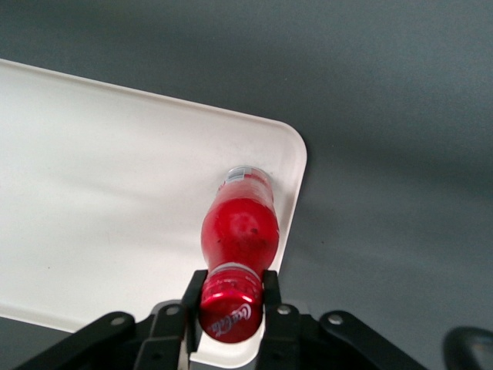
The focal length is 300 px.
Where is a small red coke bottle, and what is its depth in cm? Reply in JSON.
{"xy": [239, 235], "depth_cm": 15.9}
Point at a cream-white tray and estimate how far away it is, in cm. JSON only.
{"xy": [116, 193], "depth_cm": 30.8}
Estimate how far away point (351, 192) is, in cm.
30.4
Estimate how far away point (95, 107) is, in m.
0.296
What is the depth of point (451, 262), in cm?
31.1
